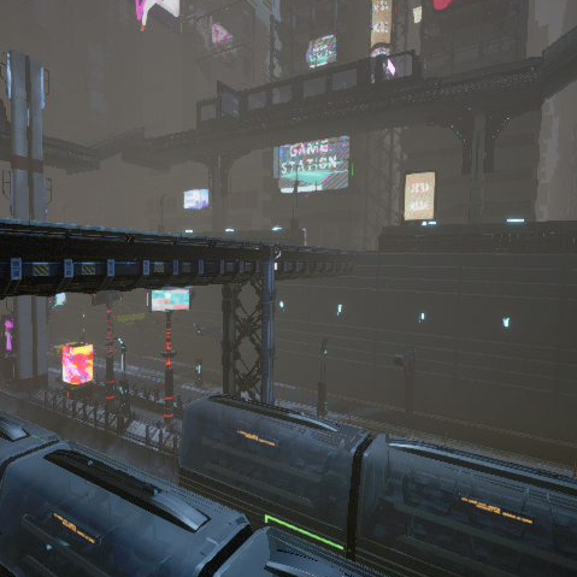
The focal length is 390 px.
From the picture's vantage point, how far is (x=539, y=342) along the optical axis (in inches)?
993

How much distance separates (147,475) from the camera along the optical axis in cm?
2079

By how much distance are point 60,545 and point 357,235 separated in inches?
1514

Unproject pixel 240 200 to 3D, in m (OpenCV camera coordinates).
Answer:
(-6.93, -12.75, 55.56)

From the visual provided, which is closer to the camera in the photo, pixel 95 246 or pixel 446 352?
pixel 95 246

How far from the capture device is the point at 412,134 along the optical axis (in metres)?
38.5

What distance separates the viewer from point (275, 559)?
8.04 metres

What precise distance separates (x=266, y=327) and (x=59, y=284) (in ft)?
35.5

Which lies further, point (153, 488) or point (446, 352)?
point (446, 352)

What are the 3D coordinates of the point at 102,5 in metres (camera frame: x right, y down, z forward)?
(-32.66, -49.95, 67.42)

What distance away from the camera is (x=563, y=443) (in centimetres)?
2436

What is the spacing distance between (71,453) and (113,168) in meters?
68.2

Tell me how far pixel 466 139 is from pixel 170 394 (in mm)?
28998

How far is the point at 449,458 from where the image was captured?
40.6ft

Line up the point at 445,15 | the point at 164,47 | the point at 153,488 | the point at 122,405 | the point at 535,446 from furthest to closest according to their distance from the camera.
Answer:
the point at 164,47 > the point at 445,15 > the point at 122,405 > the point at 535,446 > the point at 153,488

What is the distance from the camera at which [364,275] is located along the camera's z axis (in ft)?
101

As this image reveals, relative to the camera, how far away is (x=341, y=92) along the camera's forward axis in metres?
31.6

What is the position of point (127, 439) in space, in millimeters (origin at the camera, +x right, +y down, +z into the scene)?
(-10004, 9323, 24055)

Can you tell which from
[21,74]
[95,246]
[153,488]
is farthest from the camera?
[21,74]

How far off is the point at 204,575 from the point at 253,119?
117 feet

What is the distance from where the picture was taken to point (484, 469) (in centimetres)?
1187

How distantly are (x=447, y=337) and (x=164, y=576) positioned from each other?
23874mm

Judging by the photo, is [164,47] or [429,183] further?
[164,47]
